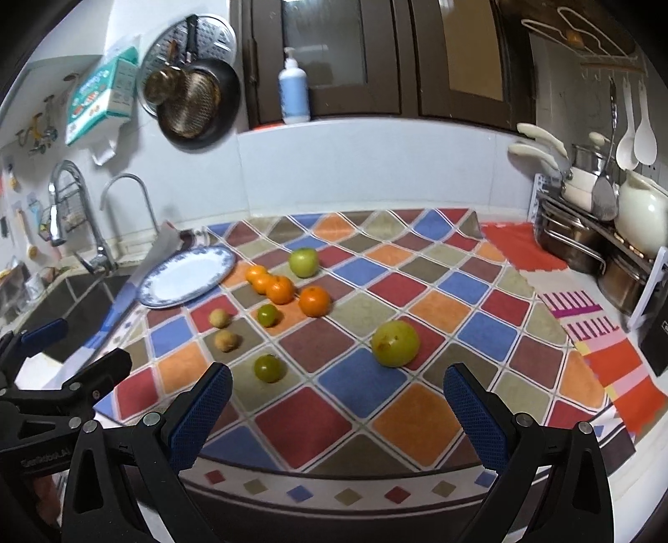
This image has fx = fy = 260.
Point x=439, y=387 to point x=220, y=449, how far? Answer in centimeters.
Around 22.0 centimeters, point to point.
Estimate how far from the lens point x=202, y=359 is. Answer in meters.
It's 0.278 meters away.
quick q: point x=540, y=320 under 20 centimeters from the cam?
No
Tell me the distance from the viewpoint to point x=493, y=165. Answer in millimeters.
479 millimeters or so.
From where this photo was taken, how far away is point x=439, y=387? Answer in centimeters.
I'd say 23.2 centimeters.
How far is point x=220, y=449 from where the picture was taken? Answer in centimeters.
18.5 centimeters from the camera.
